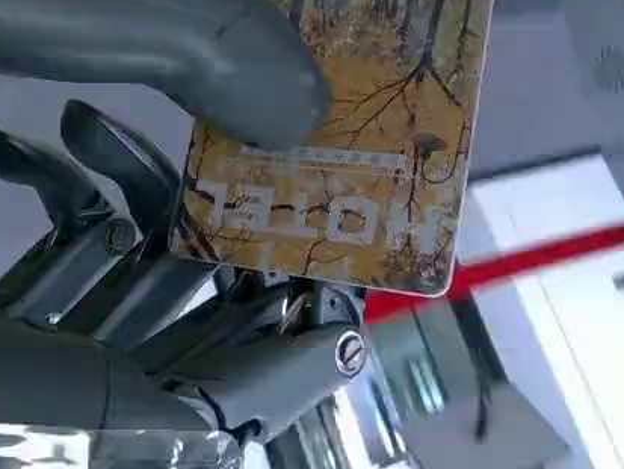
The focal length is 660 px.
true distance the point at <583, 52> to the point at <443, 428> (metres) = 0.85
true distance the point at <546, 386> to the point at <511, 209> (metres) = 0.93
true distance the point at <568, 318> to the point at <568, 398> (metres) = 0.42
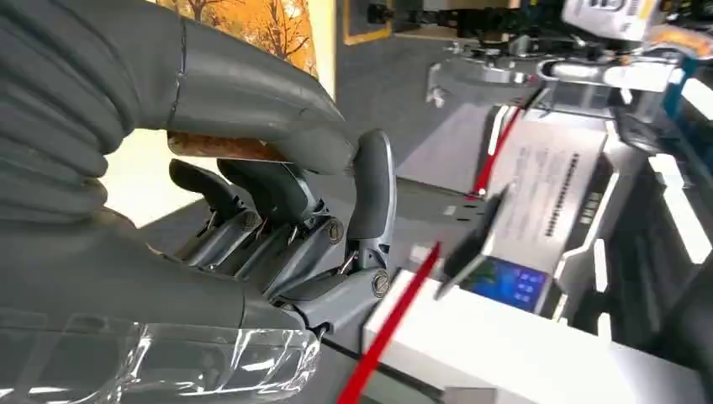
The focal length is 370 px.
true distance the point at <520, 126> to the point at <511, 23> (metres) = 5.82
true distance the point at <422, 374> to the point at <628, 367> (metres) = 1.76
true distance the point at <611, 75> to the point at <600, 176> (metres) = 6.02
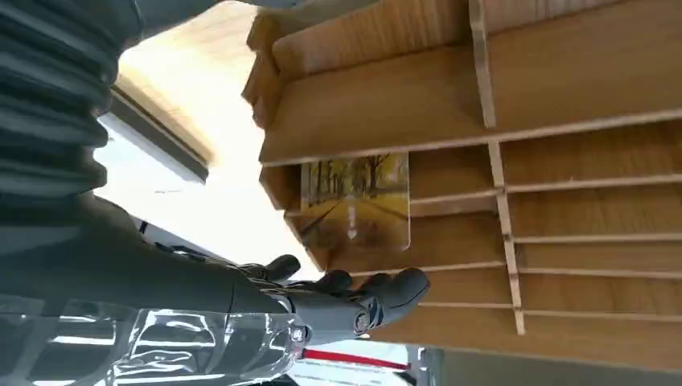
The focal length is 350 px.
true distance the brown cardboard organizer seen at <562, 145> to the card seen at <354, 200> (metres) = 0.09
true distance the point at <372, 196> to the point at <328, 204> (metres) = 0.02
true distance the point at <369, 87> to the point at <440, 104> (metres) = 0.04
